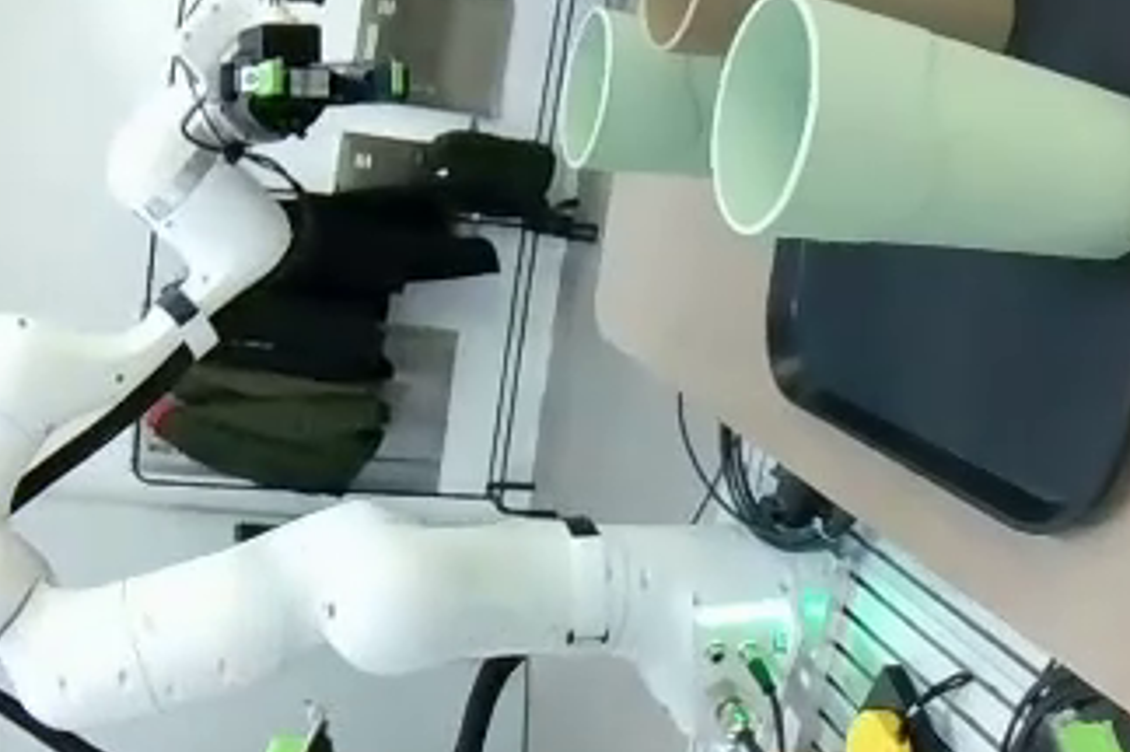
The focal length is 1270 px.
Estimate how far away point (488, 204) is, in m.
4.058
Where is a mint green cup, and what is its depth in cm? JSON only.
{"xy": [865, 127], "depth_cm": 40.0}
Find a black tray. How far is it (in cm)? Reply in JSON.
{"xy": [988, 372], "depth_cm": 56.8}
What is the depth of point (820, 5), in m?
0.405
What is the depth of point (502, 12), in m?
4.137
